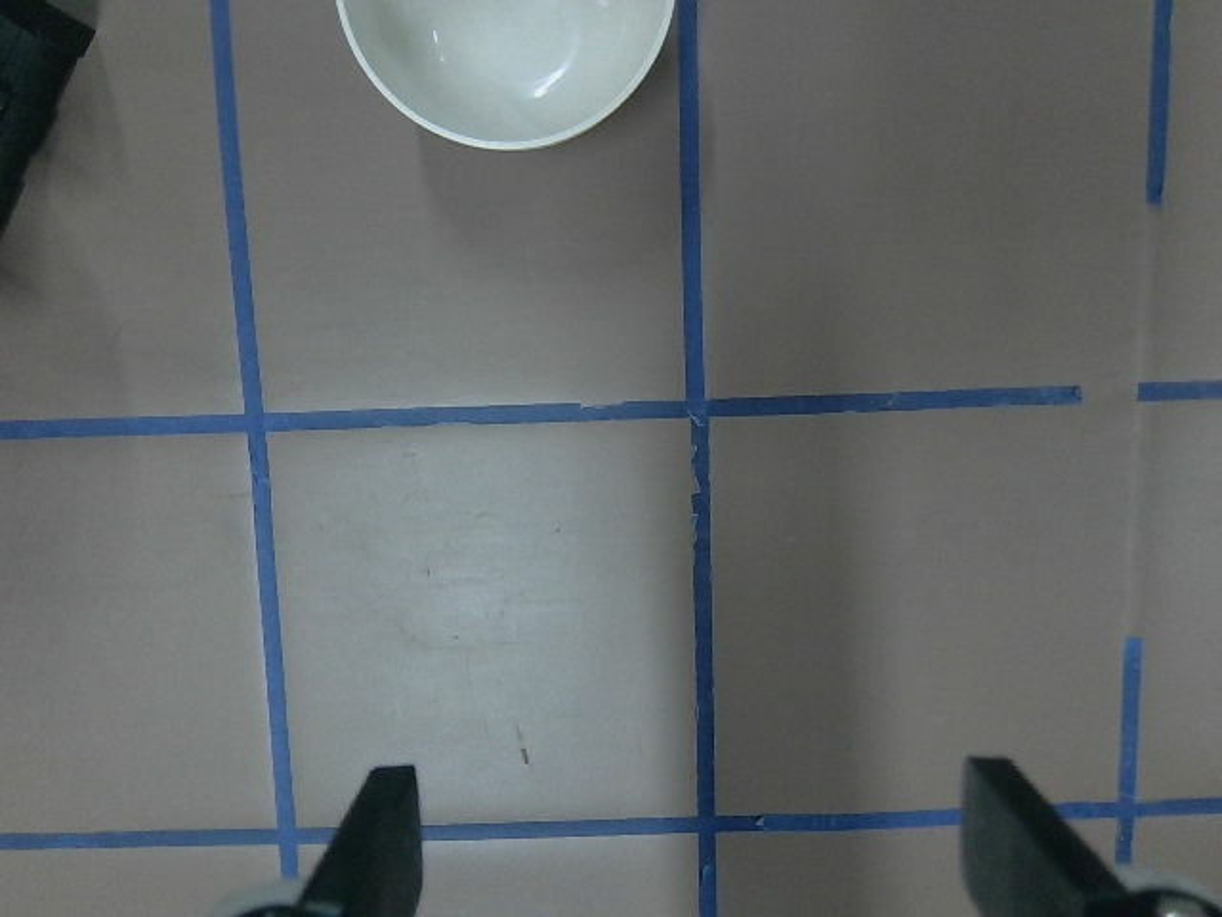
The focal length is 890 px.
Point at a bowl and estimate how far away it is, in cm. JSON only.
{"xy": [499, 75], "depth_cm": 45.7}
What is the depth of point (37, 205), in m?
0.466
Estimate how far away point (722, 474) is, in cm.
49.1
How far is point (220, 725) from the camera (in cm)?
51.9
